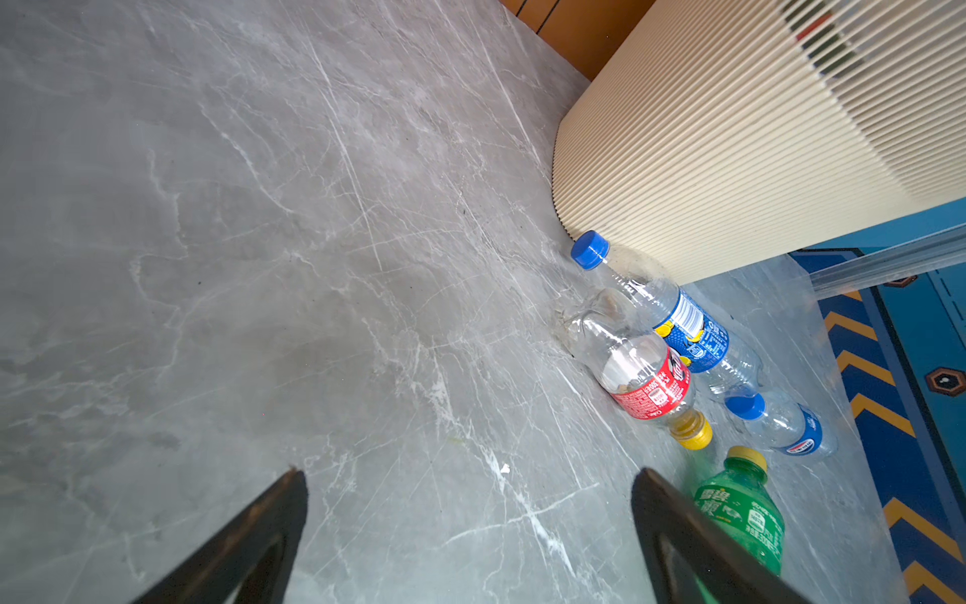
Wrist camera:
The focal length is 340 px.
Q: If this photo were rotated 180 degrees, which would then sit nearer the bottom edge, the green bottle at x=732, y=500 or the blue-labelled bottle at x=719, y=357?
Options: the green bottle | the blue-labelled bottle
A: the blue-labelled bottle
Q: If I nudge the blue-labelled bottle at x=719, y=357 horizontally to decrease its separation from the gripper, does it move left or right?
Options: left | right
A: left
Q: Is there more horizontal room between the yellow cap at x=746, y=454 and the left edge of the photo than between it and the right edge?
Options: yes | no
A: yes
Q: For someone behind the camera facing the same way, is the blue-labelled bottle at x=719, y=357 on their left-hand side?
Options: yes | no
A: no
